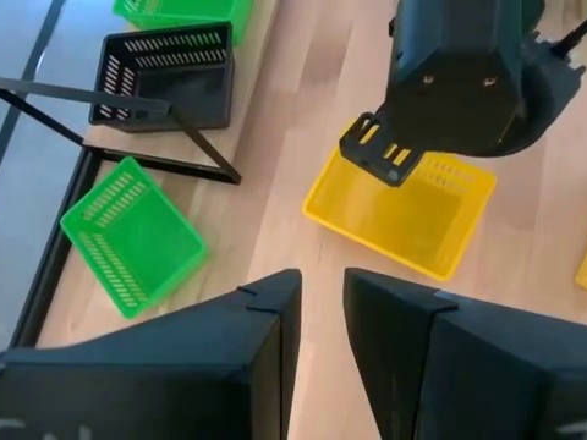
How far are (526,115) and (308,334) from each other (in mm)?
279

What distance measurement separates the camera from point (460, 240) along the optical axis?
1.263ft

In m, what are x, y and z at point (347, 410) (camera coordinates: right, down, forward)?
(0.054, 0.188, 0.390)

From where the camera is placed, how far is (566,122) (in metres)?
0.42

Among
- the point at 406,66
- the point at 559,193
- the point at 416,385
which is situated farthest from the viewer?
the point at 559,193

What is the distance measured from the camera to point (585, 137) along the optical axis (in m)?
0.42

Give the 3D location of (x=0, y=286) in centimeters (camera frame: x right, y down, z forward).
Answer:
(-105.1, 23.9, 137.4)

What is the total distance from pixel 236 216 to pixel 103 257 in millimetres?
160

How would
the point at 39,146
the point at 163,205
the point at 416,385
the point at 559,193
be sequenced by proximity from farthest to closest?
the point at 39,146 > the point at 163,205 > the point at 559,193 > the point at 416,385

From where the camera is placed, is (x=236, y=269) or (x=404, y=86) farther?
(x=236, y=269)

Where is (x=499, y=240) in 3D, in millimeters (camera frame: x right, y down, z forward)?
(209, 21, 405)

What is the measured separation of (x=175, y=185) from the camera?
0.49m

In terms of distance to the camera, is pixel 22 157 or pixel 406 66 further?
pixel 22 157

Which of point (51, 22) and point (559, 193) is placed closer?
point (559, 193)

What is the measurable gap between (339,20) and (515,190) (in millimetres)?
298

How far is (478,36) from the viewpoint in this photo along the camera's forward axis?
0.15 m

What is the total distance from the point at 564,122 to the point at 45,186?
1602 mm

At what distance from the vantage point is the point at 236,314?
0.202 ft

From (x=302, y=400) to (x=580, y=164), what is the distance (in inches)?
14.65

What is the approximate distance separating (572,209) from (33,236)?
158.9cm

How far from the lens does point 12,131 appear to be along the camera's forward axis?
156.0 centimetres

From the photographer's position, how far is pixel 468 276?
0.40 meters

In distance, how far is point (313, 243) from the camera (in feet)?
1.44
